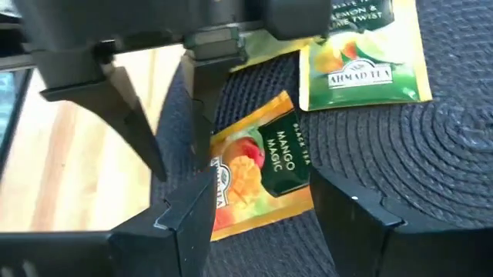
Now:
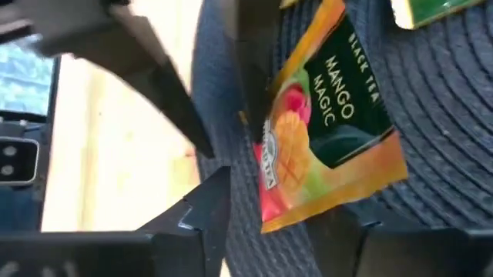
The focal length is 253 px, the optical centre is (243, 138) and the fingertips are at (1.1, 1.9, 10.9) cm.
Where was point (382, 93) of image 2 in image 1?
[311, 160]
